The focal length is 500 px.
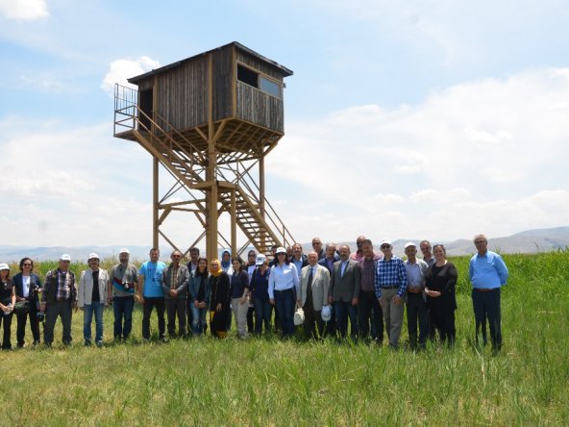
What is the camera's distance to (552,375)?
5969 millimetres

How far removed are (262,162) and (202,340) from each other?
1299 centimetres

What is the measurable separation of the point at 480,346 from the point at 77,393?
548cm

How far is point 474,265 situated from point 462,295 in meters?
7.34

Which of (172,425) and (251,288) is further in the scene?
(251,288)

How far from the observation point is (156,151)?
755 inches

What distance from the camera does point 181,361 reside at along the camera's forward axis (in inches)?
304

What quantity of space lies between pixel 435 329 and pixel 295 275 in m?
3.02

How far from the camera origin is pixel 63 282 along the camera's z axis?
400 inches

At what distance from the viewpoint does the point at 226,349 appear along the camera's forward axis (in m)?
8.41

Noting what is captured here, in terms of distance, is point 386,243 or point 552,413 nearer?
point 552,413

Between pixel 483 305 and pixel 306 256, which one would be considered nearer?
pixel 483 305

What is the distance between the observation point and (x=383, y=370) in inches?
245

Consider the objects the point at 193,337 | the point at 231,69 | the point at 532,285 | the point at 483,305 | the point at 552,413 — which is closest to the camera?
the point at 552,413

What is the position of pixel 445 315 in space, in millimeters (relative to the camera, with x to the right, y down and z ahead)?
(2679, 1703, 8301)

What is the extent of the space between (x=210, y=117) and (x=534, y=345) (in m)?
14.0

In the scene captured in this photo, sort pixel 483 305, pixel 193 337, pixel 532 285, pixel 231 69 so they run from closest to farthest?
pixel 483 305
pixel 193 337
pixel 532 285
pixel 231 69

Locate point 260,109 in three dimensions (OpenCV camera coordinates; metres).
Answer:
(-0.93, -4.09, 19.44)

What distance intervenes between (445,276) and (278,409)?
13.7ft

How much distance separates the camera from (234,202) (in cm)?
1955

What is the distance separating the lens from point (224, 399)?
5518 mm

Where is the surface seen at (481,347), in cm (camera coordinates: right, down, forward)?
(272, 186, 692)

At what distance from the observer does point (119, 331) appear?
1050cm
